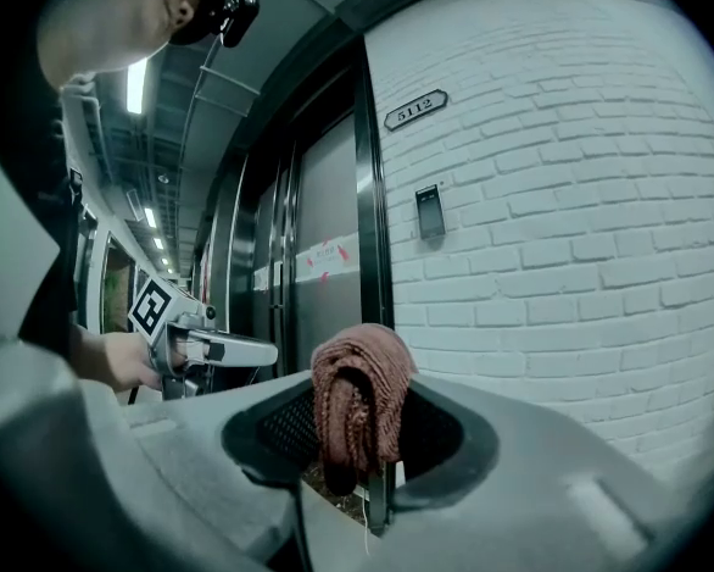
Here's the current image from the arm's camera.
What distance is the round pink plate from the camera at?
The camera can't see the round pink plate from here.
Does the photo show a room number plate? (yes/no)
Yes.
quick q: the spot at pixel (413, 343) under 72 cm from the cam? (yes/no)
Yes.
